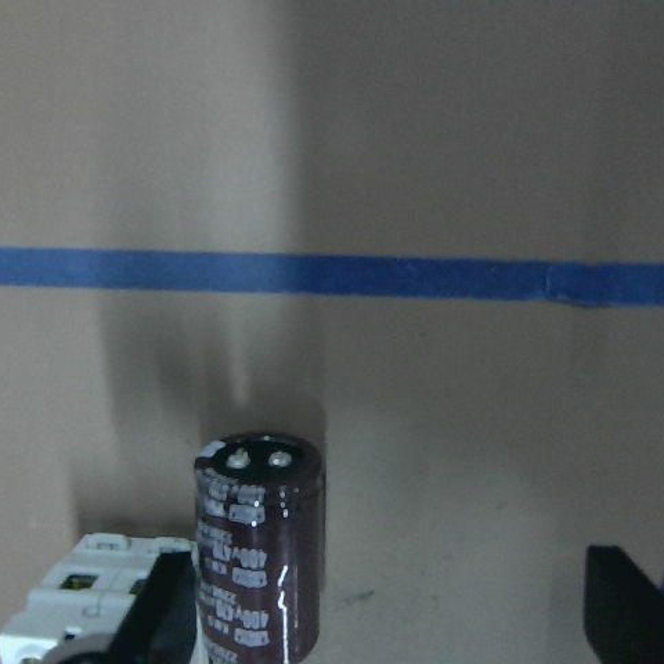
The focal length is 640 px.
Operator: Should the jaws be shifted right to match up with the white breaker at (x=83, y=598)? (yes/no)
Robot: No
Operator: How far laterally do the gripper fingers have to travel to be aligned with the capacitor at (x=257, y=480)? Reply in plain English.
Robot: Compared with the fingertips, the capacitor at (x=257, y=480) sits off to the side by 31 mm to the left.
